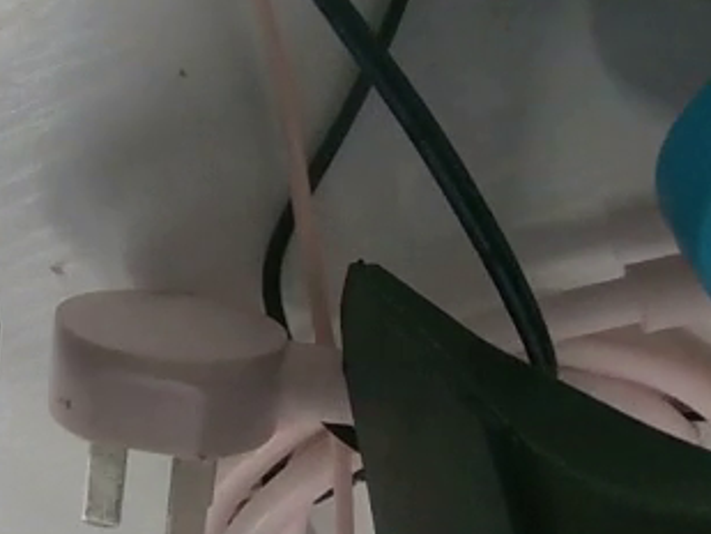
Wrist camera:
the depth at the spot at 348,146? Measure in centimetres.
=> 15.7 centimetres
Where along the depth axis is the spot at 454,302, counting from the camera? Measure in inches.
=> 6.9 inches
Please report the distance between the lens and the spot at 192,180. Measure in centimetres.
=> 15.9 centimetres
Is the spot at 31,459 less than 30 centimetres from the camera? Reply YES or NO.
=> YES
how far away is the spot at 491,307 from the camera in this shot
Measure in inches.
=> 6.9 inches
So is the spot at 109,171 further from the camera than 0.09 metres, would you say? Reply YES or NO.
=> YES
